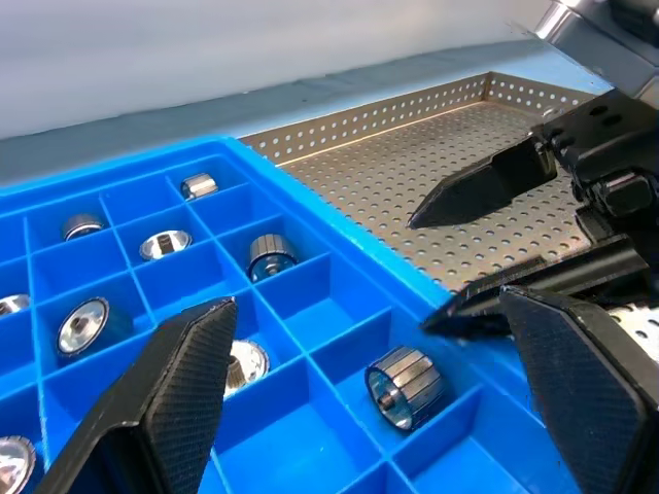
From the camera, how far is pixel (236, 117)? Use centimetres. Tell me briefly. 54.0 cm, roughly.
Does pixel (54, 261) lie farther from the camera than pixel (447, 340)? Yes.
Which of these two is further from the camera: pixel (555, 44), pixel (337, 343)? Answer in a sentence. Pixel (337, 343) is the farther one.
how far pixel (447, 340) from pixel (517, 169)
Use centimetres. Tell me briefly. Straight line: 8.4 cm.
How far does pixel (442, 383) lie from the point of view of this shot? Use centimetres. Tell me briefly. Roughly 18.4 cm.
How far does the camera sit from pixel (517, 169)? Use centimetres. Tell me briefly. Roughly 18.4 cm.
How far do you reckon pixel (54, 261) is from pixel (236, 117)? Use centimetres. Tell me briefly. Somewhere around 34.3 cm.
